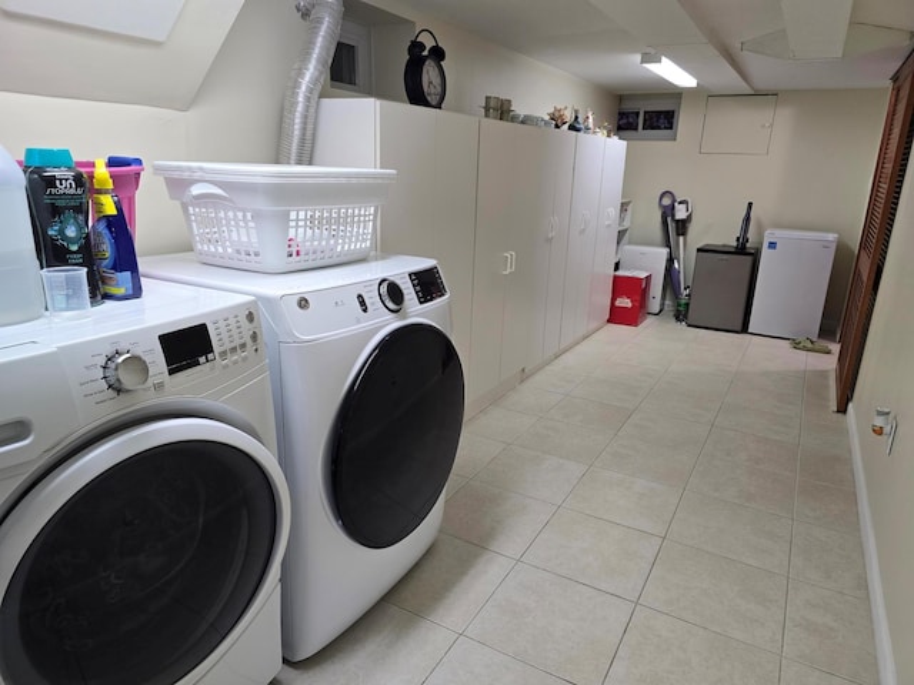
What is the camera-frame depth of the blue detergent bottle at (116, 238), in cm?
122.7
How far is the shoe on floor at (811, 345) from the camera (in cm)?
477.7
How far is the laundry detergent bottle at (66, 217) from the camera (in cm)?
112.9
